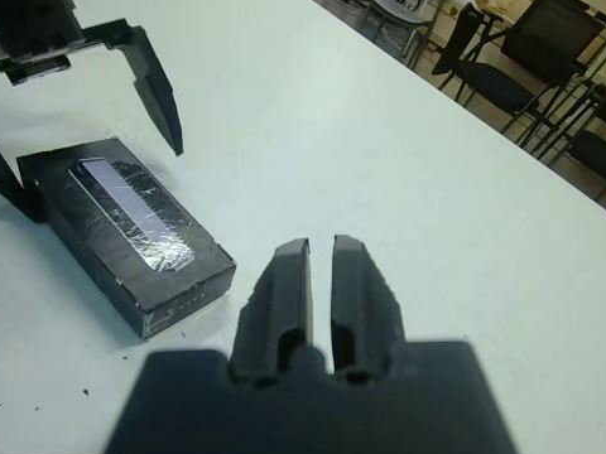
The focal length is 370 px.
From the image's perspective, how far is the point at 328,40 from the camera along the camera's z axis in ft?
2.067

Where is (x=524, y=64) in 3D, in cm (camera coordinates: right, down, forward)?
(130.1, -95.0, 222.7)

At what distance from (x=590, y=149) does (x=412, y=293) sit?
7.009ft

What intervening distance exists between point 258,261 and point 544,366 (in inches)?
8.77

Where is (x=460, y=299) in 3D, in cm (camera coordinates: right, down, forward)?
(12.2, 5.6, 28.1)

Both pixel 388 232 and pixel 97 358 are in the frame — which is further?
pixel 388 232

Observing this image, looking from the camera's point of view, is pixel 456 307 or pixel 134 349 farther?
pixel 456 307

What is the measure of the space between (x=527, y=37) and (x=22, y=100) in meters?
2.652

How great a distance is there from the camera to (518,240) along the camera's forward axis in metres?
0.380

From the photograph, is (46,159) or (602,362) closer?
(46,159)

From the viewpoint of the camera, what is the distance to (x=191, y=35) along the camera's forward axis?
450 mm

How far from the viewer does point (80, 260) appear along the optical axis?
196 mm

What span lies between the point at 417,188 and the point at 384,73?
30.5cm

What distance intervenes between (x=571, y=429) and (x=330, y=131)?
32.7 cm

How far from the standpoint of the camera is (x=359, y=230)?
0.300 metres

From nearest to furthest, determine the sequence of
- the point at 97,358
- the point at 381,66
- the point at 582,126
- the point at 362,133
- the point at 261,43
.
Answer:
the point at 97,358, the point at 362,133, the point at 261,43, the point at 381,66, the point at 582,126

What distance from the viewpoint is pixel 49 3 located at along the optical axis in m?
0.192

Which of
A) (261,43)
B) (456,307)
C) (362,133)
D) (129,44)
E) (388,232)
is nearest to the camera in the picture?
(129,44)

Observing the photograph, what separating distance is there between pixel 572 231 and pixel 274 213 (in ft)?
1.263

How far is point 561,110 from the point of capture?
2200 mm

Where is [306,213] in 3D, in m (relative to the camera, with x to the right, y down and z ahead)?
(0.003, -0.010, 0.292)

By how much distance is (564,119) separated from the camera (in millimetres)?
2108

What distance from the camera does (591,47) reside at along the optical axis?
210.1 cm
